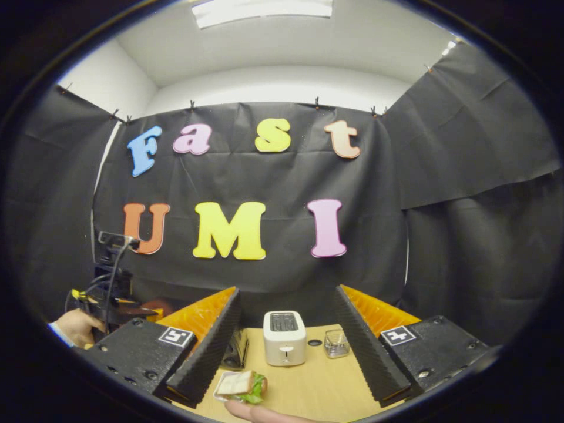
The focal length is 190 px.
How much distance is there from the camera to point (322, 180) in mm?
920

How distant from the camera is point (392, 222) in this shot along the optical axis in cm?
85.6

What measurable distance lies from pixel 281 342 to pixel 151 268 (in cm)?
79.1

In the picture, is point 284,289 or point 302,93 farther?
point 302,93

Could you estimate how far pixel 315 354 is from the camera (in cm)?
47.4

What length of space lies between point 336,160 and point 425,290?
875mm

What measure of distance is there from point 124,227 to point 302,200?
98.2 cm

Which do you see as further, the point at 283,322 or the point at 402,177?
the point at 402,177

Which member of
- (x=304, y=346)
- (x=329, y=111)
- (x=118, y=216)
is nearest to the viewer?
(x=304, y=346)

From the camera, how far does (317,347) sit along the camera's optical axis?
52.3 centimetres

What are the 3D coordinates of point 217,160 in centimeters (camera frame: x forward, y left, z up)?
(92.6, 34.3, 31.0)

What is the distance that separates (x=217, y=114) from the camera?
0.976m

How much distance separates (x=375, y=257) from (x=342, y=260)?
177 mm

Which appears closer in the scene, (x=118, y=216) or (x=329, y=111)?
(x=118, y=216)

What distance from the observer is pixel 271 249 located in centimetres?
85.0

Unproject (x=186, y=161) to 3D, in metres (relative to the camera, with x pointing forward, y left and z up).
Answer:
(0.912, 0.524, 0.313)

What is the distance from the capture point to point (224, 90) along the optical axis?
105.1 cm

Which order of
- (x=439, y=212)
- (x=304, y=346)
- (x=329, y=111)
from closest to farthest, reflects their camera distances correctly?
(x=304, y=346), (x=439, y=212), (x=329, y=111)

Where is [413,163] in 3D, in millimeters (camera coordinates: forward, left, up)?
(749, -664, 281)

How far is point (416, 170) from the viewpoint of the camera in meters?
0.733

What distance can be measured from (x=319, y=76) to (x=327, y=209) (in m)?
1.393

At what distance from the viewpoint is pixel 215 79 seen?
41.60 inches

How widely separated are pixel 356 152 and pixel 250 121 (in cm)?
64.5
